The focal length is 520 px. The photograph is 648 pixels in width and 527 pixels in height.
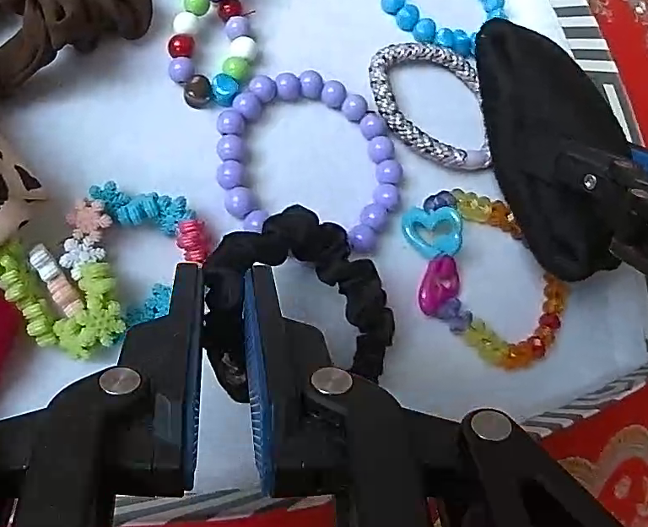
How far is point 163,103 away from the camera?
0.532 feet

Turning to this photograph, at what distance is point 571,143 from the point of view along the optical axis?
0.173 meters

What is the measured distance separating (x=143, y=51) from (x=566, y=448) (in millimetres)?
230

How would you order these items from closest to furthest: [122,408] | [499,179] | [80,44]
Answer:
[122,408], [80,44], [499,179]

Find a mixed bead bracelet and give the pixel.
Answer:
(212,12)

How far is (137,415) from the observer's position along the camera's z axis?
7.5 cm

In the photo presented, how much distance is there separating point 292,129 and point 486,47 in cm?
8.8

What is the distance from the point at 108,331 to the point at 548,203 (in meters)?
0.152

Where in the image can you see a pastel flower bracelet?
[90, 275]

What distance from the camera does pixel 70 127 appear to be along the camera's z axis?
0.150 meters

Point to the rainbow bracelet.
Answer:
(504, 282)

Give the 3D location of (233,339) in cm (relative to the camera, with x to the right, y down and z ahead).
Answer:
(-2.2, 1.9, 12.5)

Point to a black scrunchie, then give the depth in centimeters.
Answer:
(337, 275), 15.7 centimeters

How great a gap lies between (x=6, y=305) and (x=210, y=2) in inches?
4.86

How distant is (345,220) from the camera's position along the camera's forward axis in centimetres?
17.6

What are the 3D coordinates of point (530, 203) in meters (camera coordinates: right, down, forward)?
(0.078, -0.019, 0.183)

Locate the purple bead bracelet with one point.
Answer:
(305,154)

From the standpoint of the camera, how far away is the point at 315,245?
154 mm

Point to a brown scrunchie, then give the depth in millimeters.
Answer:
(56, 22), 130 millimeters

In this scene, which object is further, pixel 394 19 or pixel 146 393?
pixel 394 19

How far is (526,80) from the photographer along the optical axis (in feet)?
0.595

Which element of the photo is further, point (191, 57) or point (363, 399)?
point (191, 57)

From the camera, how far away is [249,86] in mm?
169
